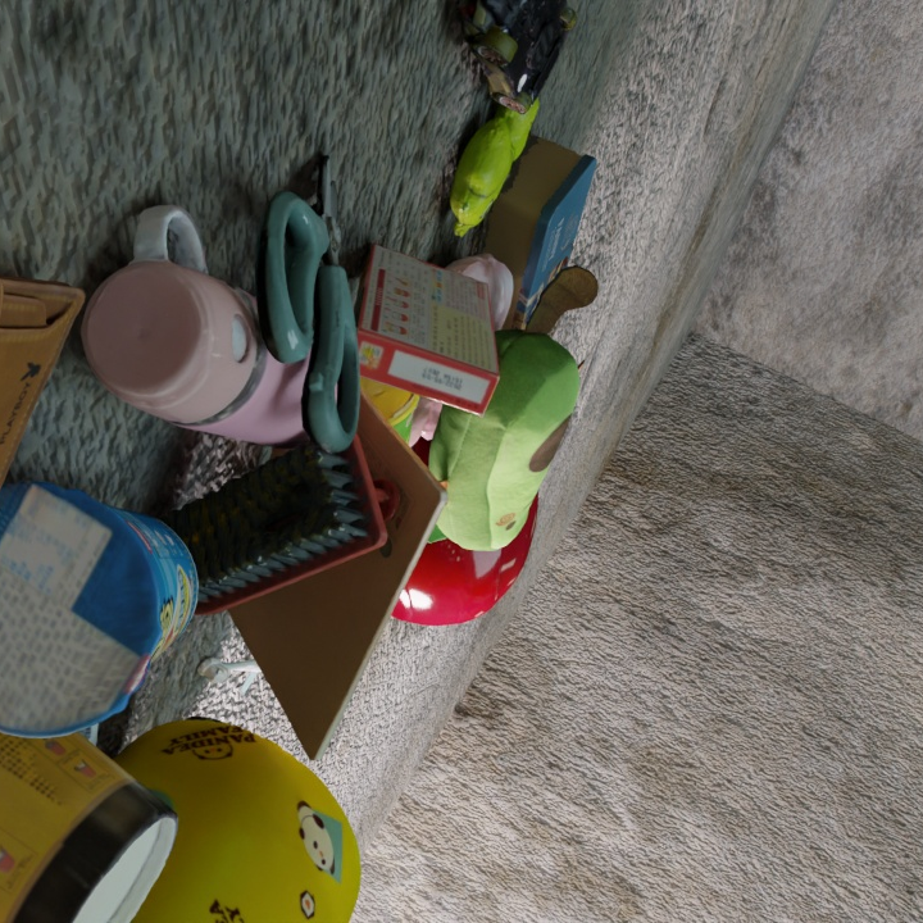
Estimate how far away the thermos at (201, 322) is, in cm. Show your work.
Edge pixels: (135, 230), (303, 438)
True span parallel to the image plane ≈ 12.3 cm
Apparent span = √((303 - 135)² + (438 - 230)²) = 267 px
Focal length ≈ 1180 px
Depth = focal length × true span / apparent span = 1180 × 12.3 / 267 = 54.4 cm
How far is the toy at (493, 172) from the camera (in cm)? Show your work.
Edge pixels: (536, 100), (461, 237)
True span parallel to the image plane ≈ 10.4 cm
Apparent span = √((536 - 461)² + (237 - 100)²) = 156 px
Depth = focal length × true span / apparent span = 1180 × 10.4 / 156 = 78.7 cm
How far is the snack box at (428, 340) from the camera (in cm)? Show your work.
Edge pixels: (357, 306), (497, 353)
True span parallel to the image plane ≈ 8.2 cm
Apparent span = √((497 - 357)² + (353 - 306)²) = 148 px
Depth = focal length × true span / apparent span = 1180 × 8.2 / 148 = 65.4 cm
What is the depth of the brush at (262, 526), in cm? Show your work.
Edge pixels: (190, 556), (375, 483)
True span parallel to the image plane ≈ 10.5 cm
Apparent span = √((375 - 190)² + (556 - 483)²) = 199 px
Depth = focal length × true span / apparent span = 1180 × 10.5 / 199 = 62.3 cm
